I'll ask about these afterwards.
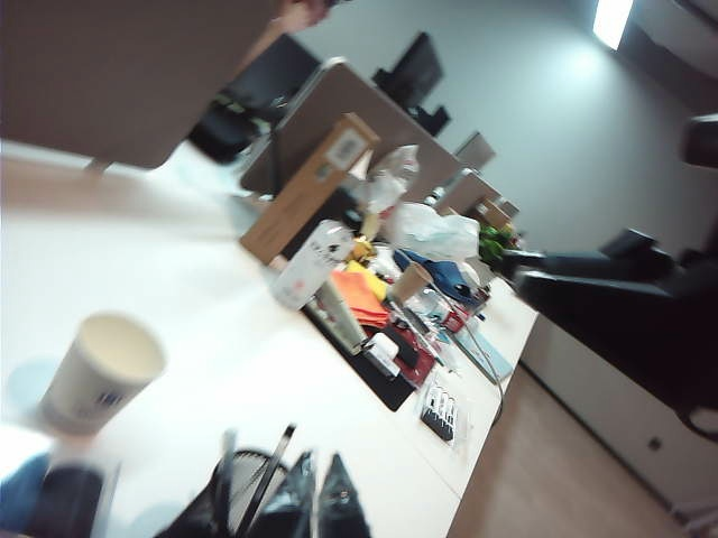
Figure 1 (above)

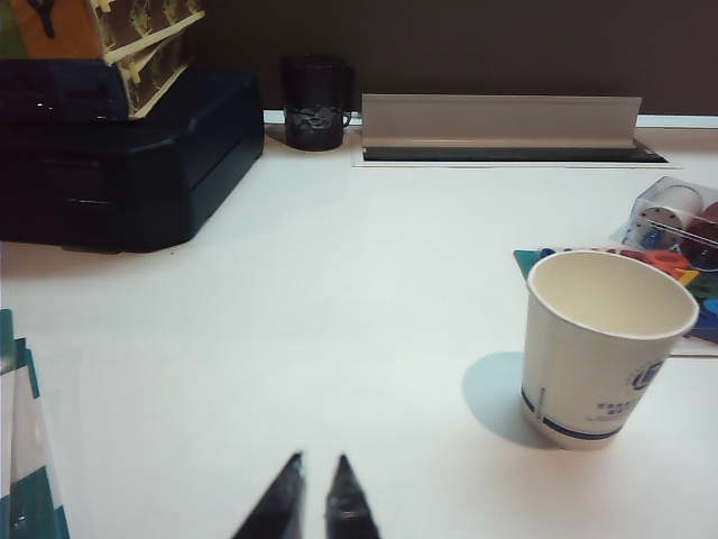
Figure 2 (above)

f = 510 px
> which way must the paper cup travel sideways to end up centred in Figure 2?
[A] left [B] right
A
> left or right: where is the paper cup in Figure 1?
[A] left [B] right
A
